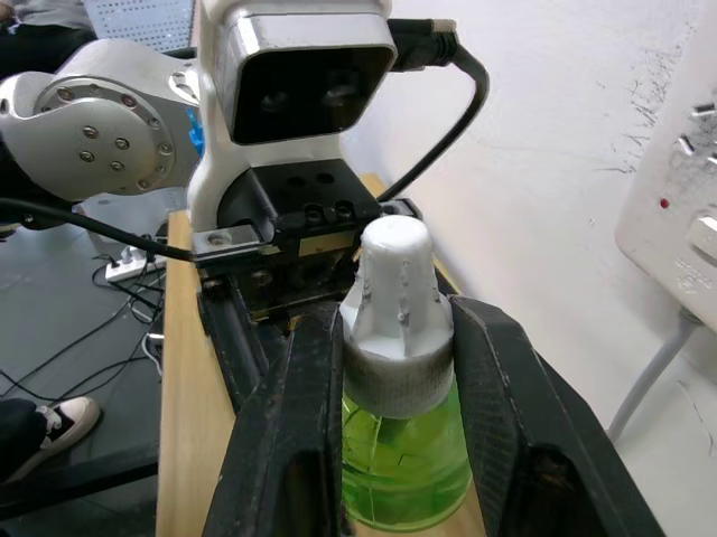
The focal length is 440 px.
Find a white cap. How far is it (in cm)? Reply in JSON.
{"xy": [394, 310], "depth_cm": 8.5}
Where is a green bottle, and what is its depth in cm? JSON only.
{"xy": [407, 469], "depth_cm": 10.4}
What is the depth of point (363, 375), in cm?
8.9
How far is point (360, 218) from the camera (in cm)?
14.1
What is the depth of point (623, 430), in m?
0.271
